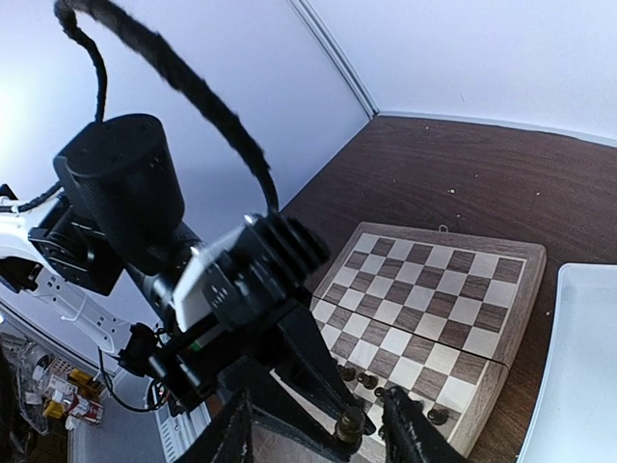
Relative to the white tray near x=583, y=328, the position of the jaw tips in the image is lower.
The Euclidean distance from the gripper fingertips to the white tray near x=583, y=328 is 0.312 metres.
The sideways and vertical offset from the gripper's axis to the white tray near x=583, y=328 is 0.270 metres right and 0.101 metres down.
